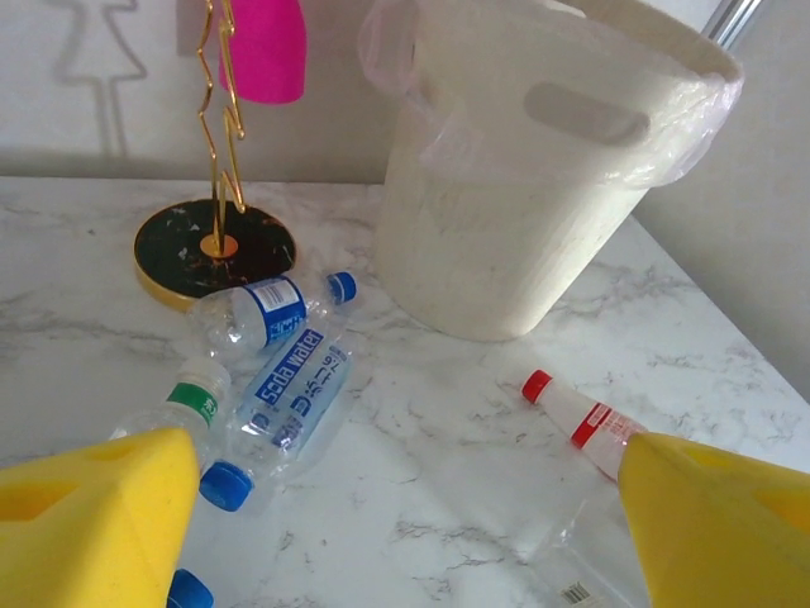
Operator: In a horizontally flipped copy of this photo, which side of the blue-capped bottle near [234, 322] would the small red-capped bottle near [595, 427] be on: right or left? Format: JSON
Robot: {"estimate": "left"}
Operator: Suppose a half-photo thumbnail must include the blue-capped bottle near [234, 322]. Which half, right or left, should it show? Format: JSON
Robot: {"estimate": "left"}
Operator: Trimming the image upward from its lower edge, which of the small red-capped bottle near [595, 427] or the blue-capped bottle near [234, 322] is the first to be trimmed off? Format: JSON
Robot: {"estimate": "the small red-capped bottle"}
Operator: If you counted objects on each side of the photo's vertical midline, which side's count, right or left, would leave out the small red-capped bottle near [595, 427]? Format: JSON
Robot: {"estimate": "left"}
